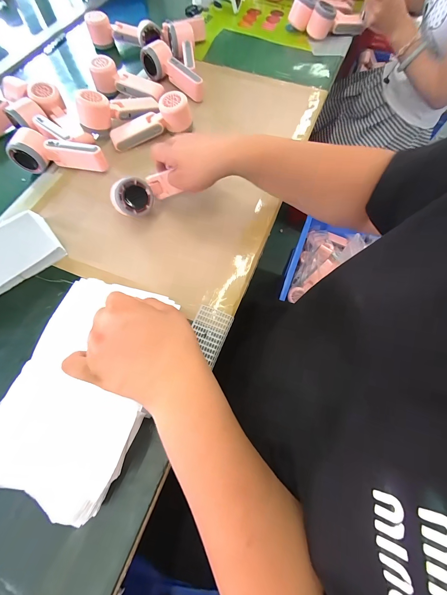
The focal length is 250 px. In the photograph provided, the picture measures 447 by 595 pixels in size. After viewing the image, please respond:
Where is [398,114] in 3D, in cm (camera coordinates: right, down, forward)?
(54.5, -57.0, 76.7)

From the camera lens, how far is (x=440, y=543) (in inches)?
5.29

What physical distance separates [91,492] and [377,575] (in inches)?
9.23

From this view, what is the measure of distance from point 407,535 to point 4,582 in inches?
15.04

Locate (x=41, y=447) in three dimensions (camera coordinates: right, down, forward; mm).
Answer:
(-191, 158, 259)

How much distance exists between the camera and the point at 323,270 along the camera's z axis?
0.697m

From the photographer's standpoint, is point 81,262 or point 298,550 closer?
point 298,550

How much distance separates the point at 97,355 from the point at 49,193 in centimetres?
39.2

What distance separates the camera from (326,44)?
641 millimetres

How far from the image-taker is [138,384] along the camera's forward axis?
0.710 ft

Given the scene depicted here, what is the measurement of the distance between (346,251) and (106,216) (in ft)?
1.927

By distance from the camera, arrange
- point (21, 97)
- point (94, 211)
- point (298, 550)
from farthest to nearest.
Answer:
point (21, 97) → point (94, 211) → point (298, 550)

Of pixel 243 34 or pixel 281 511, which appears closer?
pixel 281 511

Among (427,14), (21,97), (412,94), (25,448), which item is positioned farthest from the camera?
(412,94)

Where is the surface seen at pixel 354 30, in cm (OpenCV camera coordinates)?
(35.8, -73.0, 67.3)

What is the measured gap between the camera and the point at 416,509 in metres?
0.148

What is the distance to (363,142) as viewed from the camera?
2.781 feet

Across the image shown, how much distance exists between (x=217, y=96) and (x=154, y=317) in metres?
0.598

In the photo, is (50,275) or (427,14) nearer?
(50,275)

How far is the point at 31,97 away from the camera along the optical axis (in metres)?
0.484

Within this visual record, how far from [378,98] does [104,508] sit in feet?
3.949

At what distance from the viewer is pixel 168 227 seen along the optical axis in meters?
0.438

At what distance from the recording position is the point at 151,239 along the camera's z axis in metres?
0.432
